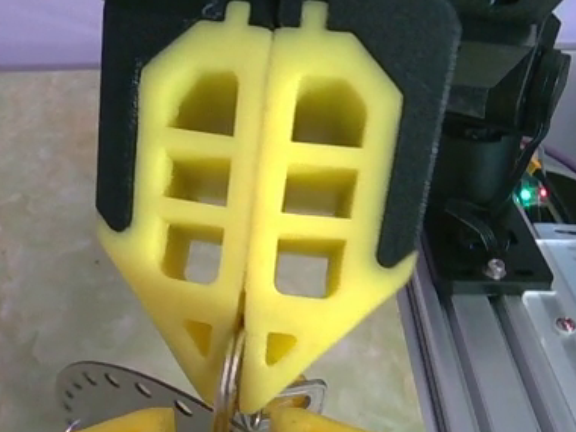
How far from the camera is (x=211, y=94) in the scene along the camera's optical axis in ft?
0.313

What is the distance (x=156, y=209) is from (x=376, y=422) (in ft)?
0.798

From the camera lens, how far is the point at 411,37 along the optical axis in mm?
87

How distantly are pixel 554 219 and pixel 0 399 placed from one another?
384mm

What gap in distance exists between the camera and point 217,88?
0.307 ft

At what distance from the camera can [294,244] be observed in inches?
3.81

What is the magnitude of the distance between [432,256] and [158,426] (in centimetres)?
33.3

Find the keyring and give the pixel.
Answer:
(108,390)

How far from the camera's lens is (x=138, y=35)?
3.48 inches

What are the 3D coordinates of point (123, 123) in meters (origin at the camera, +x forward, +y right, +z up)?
(0.091, -0.026, 0.014)

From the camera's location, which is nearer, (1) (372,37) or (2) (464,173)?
(1) (372,37)

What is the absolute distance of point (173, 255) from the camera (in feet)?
0.329

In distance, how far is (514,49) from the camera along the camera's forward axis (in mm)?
131

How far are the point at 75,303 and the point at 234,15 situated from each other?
1.036 ft

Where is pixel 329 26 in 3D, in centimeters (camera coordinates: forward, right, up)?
(8.7, 0.6, 2.7)

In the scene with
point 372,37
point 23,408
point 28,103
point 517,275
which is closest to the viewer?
point 372,37

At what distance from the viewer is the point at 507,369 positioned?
0.337 meters

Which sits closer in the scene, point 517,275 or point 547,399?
point 547,399
